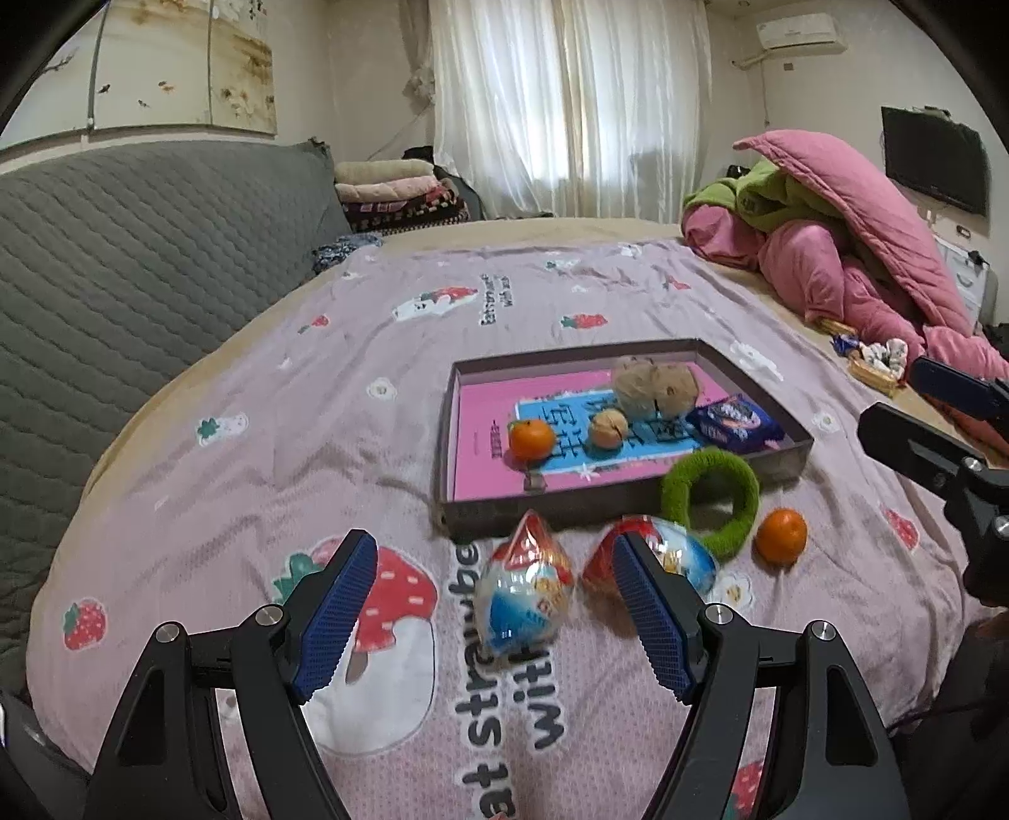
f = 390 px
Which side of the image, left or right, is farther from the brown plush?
left

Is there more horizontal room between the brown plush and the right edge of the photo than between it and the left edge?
no

